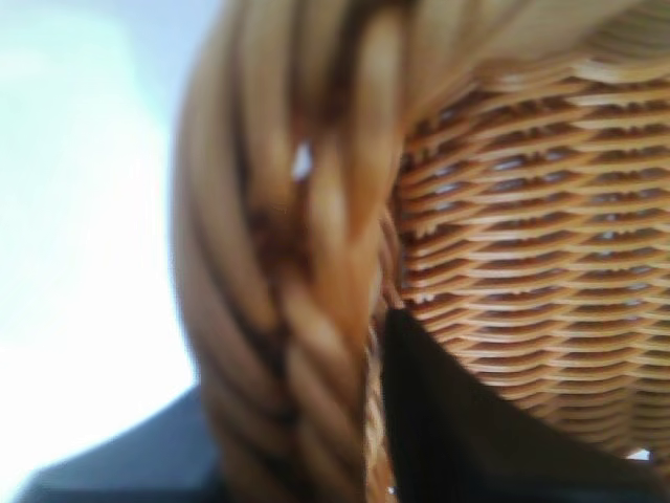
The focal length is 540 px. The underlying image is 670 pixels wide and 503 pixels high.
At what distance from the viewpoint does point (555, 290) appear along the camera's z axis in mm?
140

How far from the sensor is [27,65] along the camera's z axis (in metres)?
0.117

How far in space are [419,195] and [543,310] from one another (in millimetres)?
48

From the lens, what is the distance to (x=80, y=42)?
11.6 centimetres

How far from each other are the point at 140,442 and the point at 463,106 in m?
0.091

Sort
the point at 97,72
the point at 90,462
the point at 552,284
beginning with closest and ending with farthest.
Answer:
1. the point at 90,462
2. the point at 97,72
3. the point at 552,284

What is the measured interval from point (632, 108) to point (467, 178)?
0.130 feet

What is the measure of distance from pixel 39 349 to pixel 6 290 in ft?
0.064

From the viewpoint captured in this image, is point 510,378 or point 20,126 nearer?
point 20,126

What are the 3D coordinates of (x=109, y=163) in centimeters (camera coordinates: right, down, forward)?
(-5.4, -1.7, 12.7)

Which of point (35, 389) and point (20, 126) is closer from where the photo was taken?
point (20, 126)

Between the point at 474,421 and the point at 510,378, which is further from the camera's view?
the point at 510,378

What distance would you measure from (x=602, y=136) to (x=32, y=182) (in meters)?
0.132

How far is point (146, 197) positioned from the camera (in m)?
0.131

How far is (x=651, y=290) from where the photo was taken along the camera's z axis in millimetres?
143

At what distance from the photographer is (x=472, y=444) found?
2.59 inches

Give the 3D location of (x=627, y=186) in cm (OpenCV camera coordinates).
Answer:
(6.8, -1.2, 13.0)

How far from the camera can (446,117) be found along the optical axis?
0.393ft

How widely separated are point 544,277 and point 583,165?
30 millimetres

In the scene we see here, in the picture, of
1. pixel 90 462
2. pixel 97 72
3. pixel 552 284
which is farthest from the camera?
pixel 552 284

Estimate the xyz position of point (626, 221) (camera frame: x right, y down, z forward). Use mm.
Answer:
(70, -4, 134)

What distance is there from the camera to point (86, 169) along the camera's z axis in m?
0.127

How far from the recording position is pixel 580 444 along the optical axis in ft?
0.217
